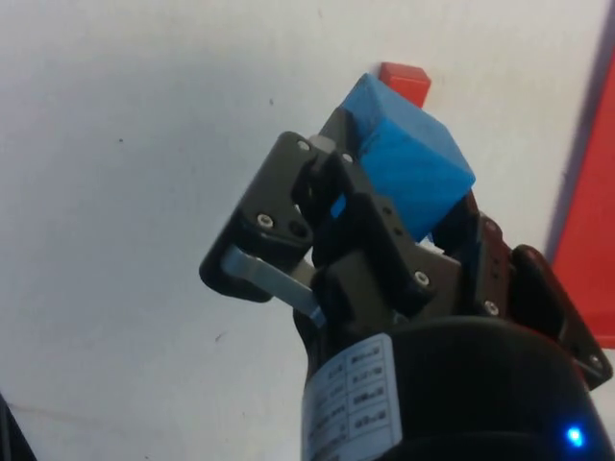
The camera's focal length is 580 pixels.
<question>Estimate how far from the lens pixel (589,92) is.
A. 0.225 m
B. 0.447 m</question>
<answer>B</answer>
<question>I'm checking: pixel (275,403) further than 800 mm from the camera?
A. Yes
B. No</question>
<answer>B</answer>
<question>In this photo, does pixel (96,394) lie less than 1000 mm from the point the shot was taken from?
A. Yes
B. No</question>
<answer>A</answer>
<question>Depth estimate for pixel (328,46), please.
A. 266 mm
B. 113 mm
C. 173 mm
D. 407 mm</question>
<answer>D</answer>
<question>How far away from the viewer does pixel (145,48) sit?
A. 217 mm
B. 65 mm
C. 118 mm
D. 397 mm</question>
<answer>D</answer>
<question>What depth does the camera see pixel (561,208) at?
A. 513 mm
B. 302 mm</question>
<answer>A</answer>
